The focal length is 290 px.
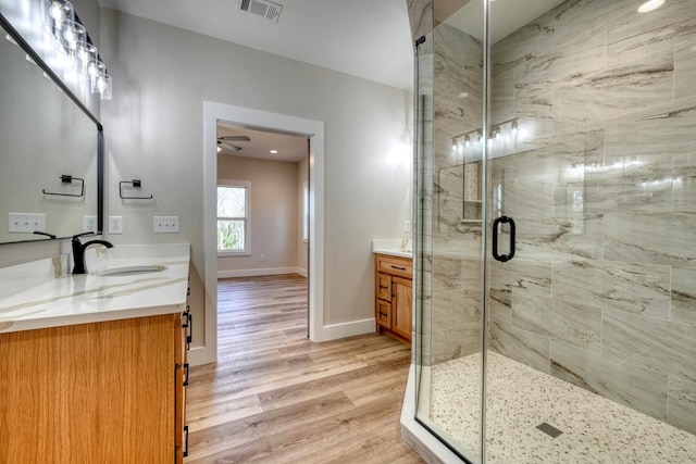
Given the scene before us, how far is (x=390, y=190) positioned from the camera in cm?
316

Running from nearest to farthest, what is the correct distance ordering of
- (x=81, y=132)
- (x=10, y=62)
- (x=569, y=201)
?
(x=10, y=62) → (x=81, y=132) → (x=569, y=201)

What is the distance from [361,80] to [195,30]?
4.96ft

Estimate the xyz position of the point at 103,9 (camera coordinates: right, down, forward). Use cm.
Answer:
(-173, -158, 204)

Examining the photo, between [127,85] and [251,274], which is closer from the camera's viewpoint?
[127,85]

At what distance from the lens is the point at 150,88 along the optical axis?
7.09 feet

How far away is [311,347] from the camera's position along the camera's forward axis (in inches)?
104

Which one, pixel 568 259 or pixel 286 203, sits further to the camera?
pixel 286 203

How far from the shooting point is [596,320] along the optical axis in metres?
1.88

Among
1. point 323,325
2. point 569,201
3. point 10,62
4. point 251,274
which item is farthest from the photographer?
point 251,274

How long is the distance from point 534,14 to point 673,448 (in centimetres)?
276

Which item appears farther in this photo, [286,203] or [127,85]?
[286,203]

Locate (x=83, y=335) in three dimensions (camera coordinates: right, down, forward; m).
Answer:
(-0.76, 0.29, 0.82)

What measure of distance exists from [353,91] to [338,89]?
170 mm

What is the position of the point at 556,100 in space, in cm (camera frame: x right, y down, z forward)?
(149, -94, 206)

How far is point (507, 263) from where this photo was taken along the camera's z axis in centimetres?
237

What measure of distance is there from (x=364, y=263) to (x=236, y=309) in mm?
1925

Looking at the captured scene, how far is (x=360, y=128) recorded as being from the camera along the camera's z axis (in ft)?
9.71

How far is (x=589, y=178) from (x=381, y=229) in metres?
1.77

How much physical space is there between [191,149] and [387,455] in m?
2.43

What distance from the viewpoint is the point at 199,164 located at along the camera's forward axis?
2.32m

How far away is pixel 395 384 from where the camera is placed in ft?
6.75

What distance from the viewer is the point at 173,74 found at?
2232mm
